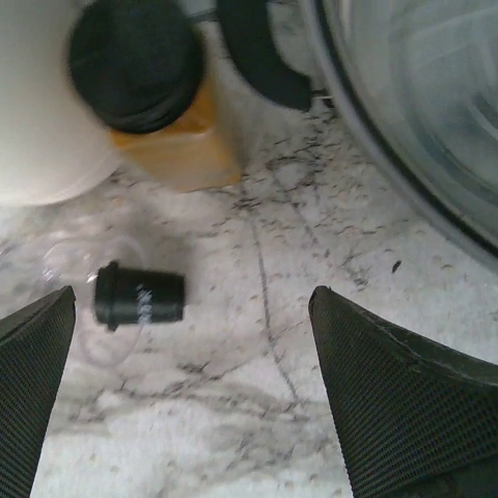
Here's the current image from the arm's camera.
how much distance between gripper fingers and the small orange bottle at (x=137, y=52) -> The gap is 3.3 inches.
